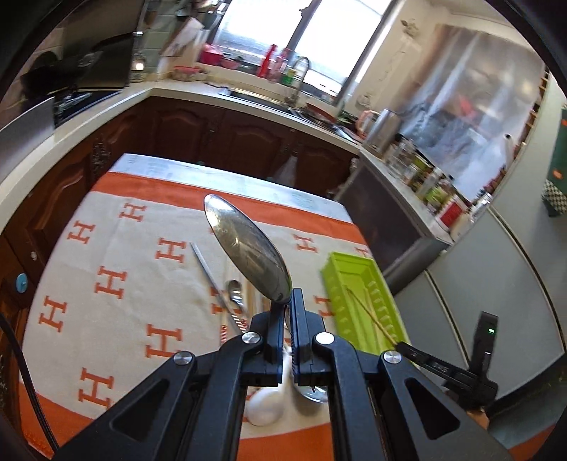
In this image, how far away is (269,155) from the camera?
1.01 m

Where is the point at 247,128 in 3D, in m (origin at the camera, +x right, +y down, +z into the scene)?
(-0.155, -0.507, 0.886)

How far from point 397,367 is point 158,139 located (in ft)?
3.58

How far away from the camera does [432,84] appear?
86.9 cm

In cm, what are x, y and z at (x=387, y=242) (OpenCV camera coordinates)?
(44.2, 0.6, 84.1)

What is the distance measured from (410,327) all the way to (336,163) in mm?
880

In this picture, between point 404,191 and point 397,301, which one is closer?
point 397,301

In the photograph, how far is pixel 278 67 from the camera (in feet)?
3.61

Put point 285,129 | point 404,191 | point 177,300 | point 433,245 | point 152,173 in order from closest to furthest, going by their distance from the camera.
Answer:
point 177,300
point 152,173
point 433,245
point 404,191
point 285,129

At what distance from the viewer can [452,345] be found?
484mm

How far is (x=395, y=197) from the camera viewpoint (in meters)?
0.82

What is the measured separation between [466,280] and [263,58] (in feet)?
5.40

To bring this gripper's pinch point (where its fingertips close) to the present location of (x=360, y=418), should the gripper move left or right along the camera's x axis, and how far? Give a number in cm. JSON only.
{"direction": "right", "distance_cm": 2.1}

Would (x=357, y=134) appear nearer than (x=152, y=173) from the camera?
No

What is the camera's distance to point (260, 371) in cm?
6.5

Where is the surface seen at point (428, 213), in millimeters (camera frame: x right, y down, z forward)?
(640, -118, 796)

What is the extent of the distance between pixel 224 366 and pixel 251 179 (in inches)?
21.57

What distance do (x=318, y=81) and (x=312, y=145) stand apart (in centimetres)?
76.8

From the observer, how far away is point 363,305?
393mm

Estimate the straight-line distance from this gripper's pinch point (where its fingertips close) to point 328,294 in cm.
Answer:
27.2

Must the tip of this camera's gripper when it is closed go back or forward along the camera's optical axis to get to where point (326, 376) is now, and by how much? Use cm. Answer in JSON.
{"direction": "back", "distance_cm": 6.7}

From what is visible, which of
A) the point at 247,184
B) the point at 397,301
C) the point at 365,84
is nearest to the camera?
the point at 247,184

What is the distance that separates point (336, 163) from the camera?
3.624ft

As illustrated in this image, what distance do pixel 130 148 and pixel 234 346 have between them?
0.97 metres

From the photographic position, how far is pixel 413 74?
3.215 feet

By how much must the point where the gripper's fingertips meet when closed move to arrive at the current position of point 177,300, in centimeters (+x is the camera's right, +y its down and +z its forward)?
(-14.1, 4.6, 13.2)

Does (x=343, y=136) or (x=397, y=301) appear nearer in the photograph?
(x=397, y=301)
